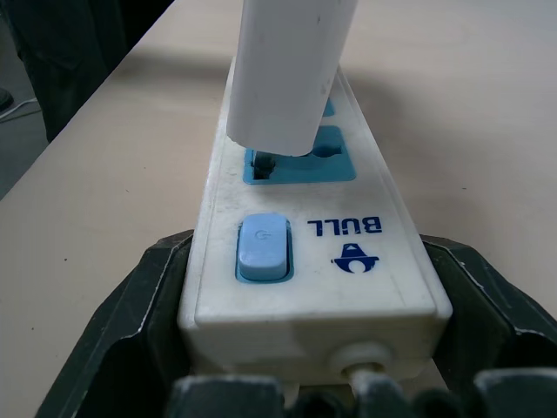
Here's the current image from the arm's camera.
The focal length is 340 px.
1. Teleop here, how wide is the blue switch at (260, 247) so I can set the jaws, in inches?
approximately 0.5 inches
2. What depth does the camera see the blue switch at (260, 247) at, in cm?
approximately 7.3 centimeters
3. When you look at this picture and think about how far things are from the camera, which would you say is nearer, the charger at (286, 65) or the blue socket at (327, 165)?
the charger
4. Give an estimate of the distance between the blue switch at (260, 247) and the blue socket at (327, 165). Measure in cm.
approximately 3.5 centimeters
